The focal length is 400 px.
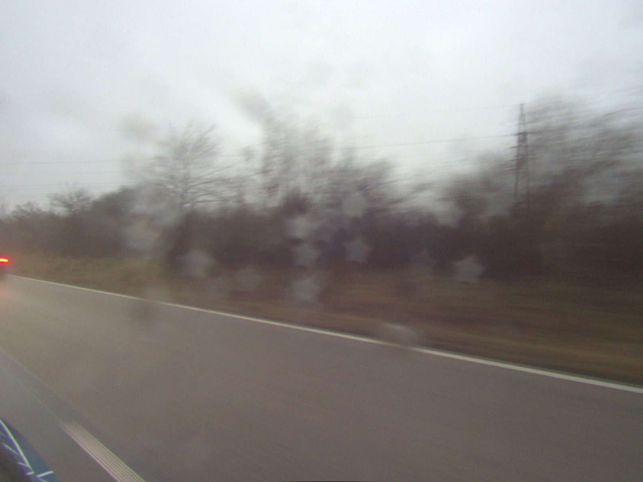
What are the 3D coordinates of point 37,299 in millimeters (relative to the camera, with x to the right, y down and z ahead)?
(-8288, 1648, 11903)

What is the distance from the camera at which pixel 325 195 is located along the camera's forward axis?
46.8 feet

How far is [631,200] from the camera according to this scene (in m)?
7.87

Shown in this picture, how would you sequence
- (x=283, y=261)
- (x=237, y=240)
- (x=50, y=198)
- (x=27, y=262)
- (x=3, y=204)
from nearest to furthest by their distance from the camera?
1. (x=283, y=261)
2. (x=237, y=240)
3. (x=50, y=198)
4. (x=27, y=262)
5. (x=3, y=204)

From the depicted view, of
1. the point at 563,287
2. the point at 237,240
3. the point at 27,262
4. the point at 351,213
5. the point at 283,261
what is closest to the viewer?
the point at 563,287

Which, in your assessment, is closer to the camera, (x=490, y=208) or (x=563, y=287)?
(x=563, y=287)

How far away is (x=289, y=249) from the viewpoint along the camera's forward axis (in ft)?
45.4

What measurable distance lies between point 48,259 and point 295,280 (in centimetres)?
2853

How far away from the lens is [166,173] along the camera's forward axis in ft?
76.9

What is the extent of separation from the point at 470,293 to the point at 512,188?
275cm

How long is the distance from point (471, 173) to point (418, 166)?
432cm

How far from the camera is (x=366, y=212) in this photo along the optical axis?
12.0 meters

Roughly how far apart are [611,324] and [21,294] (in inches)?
639

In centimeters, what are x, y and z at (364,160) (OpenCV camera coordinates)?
(176, -320, 1630)

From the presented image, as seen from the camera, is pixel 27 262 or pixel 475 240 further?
pixel 27 262

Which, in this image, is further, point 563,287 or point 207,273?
point 207,273

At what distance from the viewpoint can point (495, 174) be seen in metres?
9.60

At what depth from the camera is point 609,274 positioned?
7641mm

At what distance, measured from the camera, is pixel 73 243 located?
2959 cm

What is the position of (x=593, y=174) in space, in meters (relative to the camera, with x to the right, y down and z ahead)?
(5.76, -1.38, 8.35)

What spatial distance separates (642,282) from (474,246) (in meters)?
3.35

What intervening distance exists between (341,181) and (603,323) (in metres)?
8.71

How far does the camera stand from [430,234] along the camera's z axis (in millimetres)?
11551
